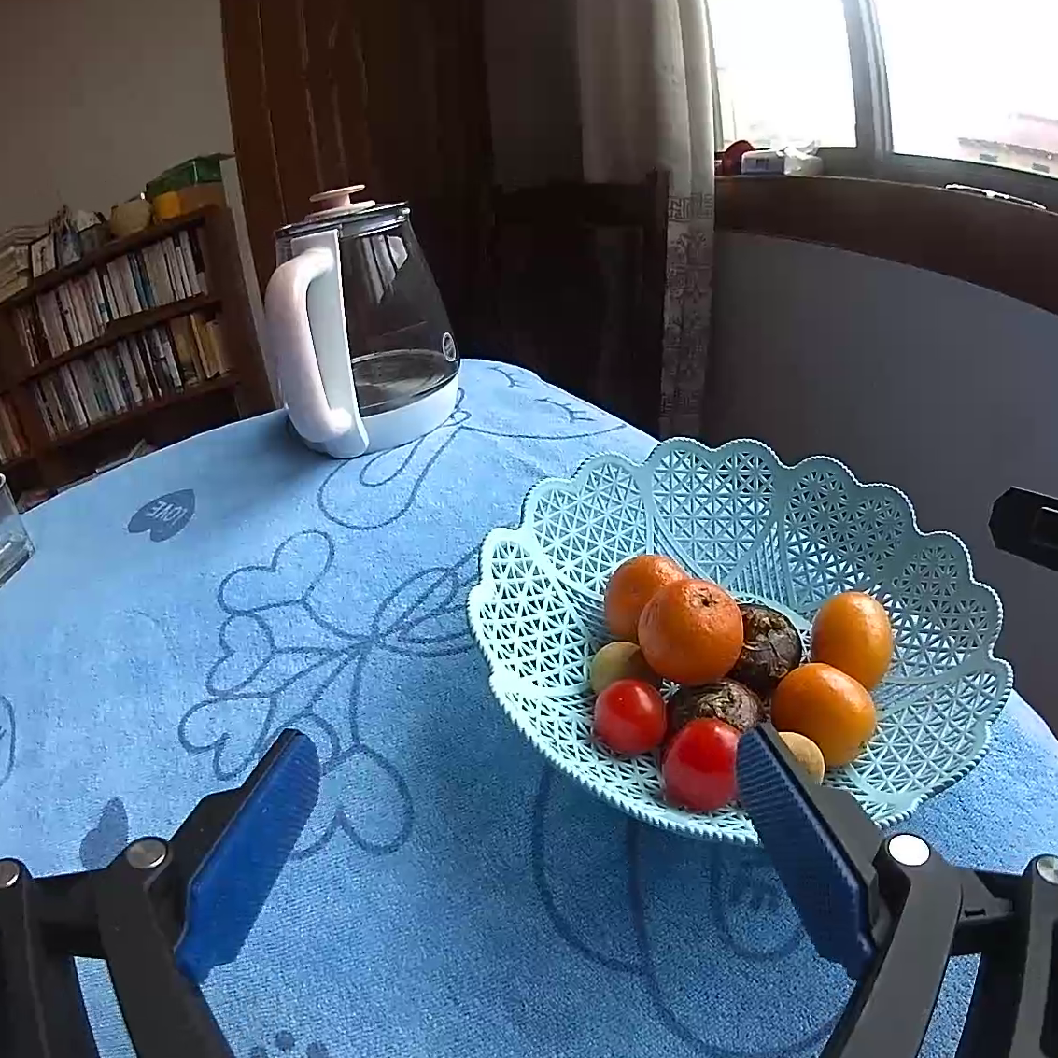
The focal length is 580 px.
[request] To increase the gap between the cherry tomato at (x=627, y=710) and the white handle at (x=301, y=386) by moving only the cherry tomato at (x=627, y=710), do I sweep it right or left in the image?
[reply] right
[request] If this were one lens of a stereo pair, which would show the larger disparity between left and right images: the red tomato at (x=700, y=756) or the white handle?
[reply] the red tomato
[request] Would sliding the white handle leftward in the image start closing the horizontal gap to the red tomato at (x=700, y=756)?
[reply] no
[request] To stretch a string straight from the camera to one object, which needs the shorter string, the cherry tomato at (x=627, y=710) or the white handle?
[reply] the cherry tomato
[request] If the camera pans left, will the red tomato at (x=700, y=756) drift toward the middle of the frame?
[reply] no
